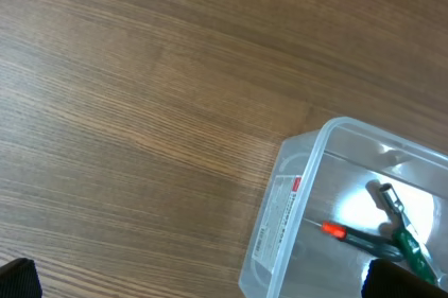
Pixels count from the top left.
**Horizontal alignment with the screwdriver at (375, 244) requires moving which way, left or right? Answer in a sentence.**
With respect to the fingers, the screwdriver at (375, 244) is located on the right.

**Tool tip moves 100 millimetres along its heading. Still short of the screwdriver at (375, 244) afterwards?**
Yes

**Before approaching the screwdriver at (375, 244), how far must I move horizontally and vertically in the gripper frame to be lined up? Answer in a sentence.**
The sideways and vertical offset from the gripper's axis to the screwdriver at (375, 244) is 185 millimetres right and 179 millimetres down.

